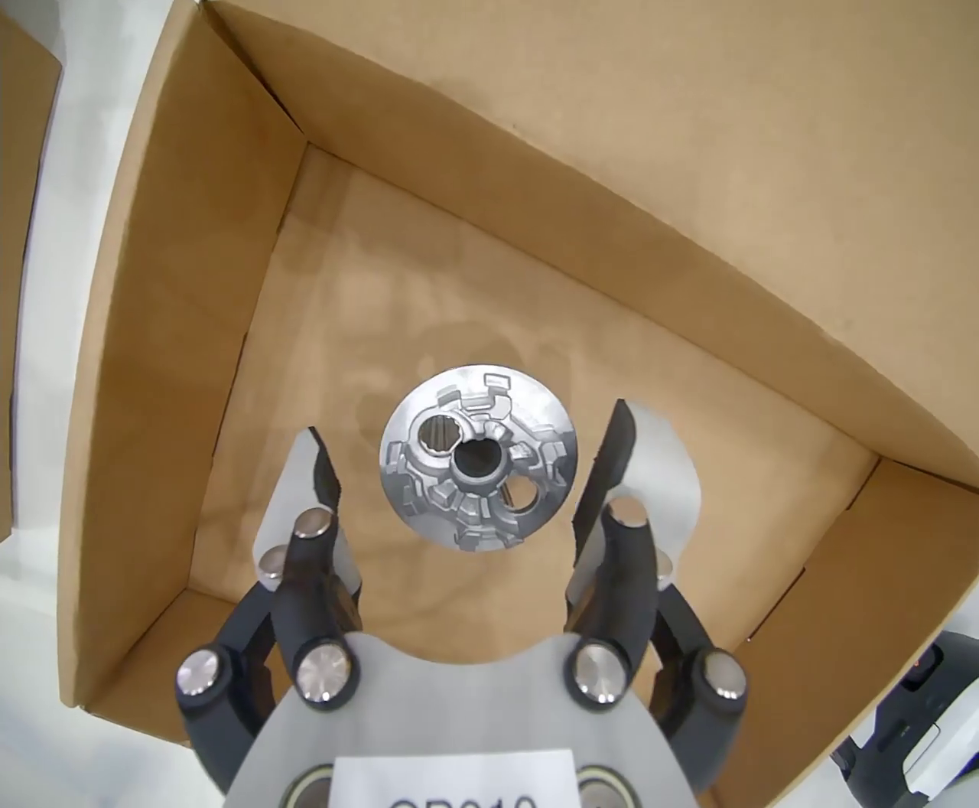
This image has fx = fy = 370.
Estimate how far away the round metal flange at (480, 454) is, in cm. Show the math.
Physical span ≈ 6.7 cm
Edge pixels: (409, 526), (547, 388)
Span in pixels = √((547 - 409)² + (526 - 388)²) = 195 px
Distance = focal length · physical span / span in pixels = 370 · 6.7 / 195 = 12.7 cm
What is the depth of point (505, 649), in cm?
21.0
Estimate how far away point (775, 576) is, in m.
0.21
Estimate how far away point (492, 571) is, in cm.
19.9
